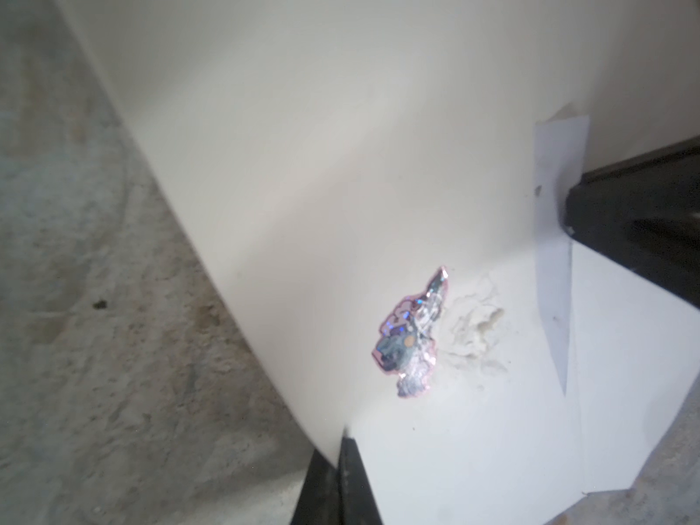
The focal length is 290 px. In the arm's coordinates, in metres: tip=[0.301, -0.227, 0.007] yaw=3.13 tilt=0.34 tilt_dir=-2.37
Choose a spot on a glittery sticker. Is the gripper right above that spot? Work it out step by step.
Glittery sticker: pixel (405, 348)
Spot straight below the gripper: (325, 446)
Offset right in the picture ≈ 0.026 m
Offset up in the picture ≈ 0.030 m
Picture right, in the arm's axes = (cos(yaw), sin(yaw)) = (cos(3.13), sin(3.13)) = (-1.000, 0.012)
Picture up, in the arm's axes = (-sin(yaw), cos(yaw)) = (-0.012, -1.000)
Move = offset right × picture right + offset up × picture up = 0.026 × (-1.000, 0.012) + 0.030 × (-0.012, -1.000) = (-0.026, -0.030) m
Goal = tip + move = (0.301, -0.227) + (-0.026, -0.030) = (0.275, -0.257) m
Length of the move = √((-0.026)² + (-0.030)²) = 0.040 m
Lined up (within 0.02 m)? 0.040 ≥ 0.02, so no
